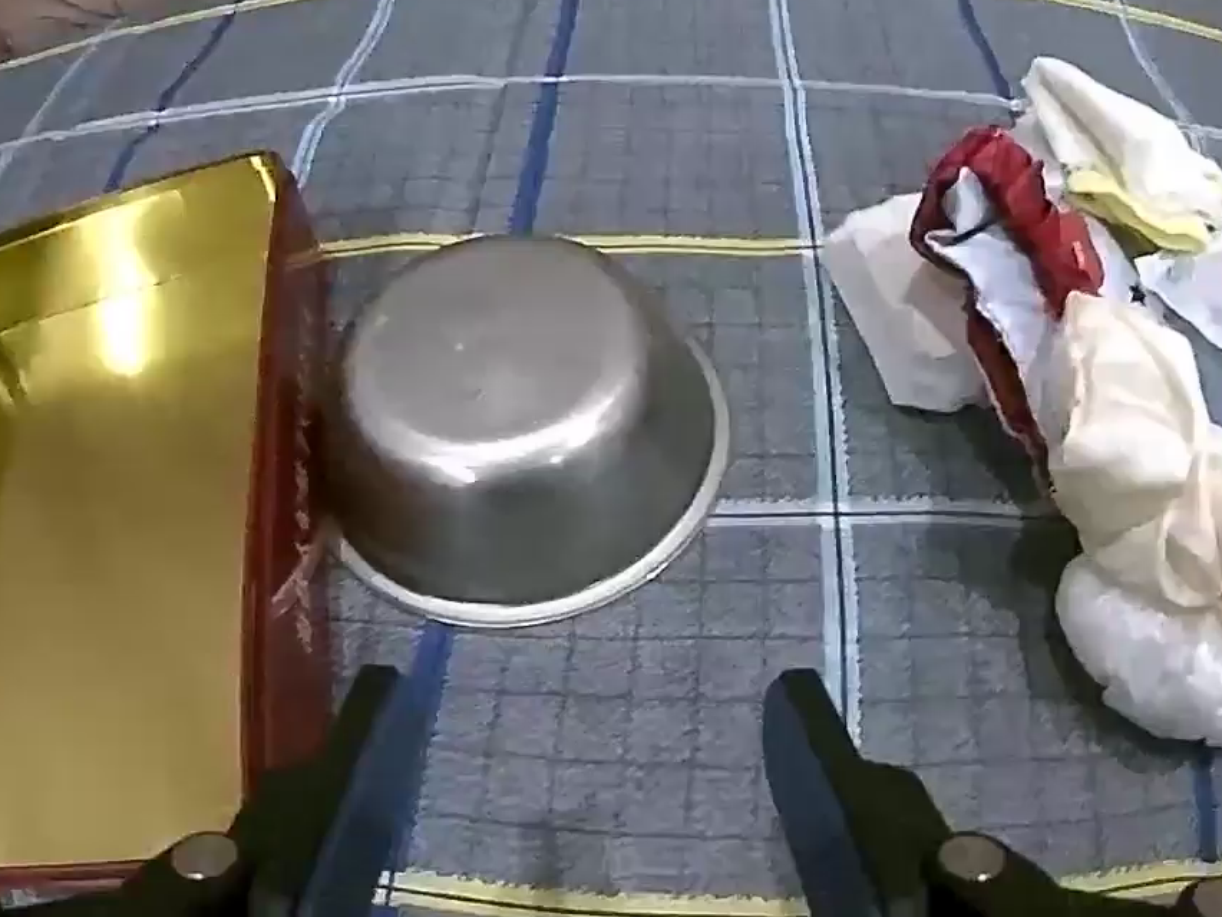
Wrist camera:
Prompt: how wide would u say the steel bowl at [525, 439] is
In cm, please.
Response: About 11.5 cm across.

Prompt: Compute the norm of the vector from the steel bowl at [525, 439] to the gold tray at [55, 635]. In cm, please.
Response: Looks like 16.2 cm.

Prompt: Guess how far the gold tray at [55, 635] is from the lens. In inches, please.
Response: About 9.2 in.

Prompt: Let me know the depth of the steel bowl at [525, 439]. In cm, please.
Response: Roughly 21.5 cm.

